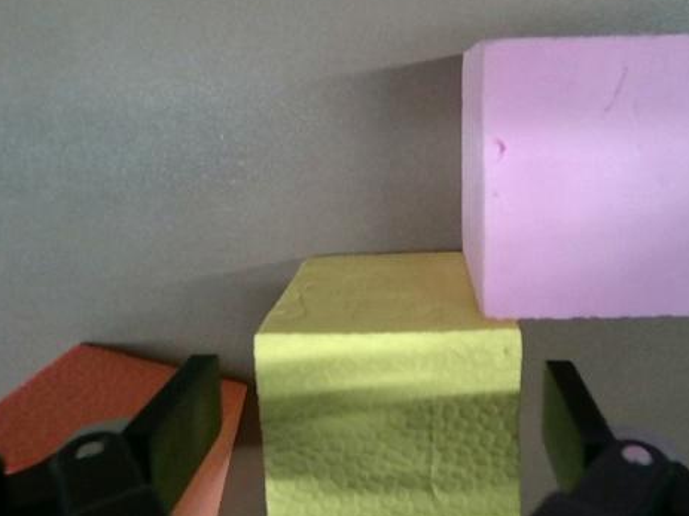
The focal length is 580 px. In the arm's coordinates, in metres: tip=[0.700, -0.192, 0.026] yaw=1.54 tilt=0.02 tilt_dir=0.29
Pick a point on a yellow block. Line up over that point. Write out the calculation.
Yellow block: at (387, 405)
Spot straight below the gripper: (382, 392)
Error right in the image ≈ 0.004 m
Error up in the image ≈ 0.013 m, after correcting for the viewing angle (in raw pixels, the point is below the landing spot)
Image right, in the arm's axes = (cos(yaw), sin(yaw)) = (cos(1.54), sin(1.54)) = (0.031, 1.000)
Image up, in the arm's axes = (-sin(yaw), cos(yaw)) = (-1.000, 0.031)
Move = error right × image right + error up × image up = 0.004 × (0.031, 1.000) + 0.013 × (-1.000, 0.031) = (-0.013, 0.004) m
New position = tip + move = (0.700, -0.192) + (-0.013, 0.004) = (0.687, -0.188) m
Distance to move = √((-0.013)² + 0.004²) = 0.014 m
Already lined up (within 0.02 m)? 0.014 < 0.02, so yes
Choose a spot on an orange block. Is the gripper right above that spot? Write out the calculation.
Orange block: at (85, 405)
Spot straight below the gripper: (382, 392)
Error right in the image ≈ -0.085 m
Error up in the image ≈ -0.003 m
Image right, in the arm's axes = (cos(yaw), sin(yaw)) = (cos(1.54), sin(1.54)) = (0.031, 1.000)
Image up, in the arm's axes = (-sin(yaw), cos(yaw)) = (-1.000, 0.031)
Move = error right × image right + error up × image up = -0.085 × (0.031, 1.000) + (-0.003) × (-1.000, 0.031) = (0.000, -0.085) m
New position = tip + move = (0.700, -0.192) + (0.000, -0.085) = (0.700, -0.277) m
Distance to move = √(0.000² + (-0.085)²) = 0.085 m
Lined up (within 0.02 m)? 0.085 ≥ 0.02, so no
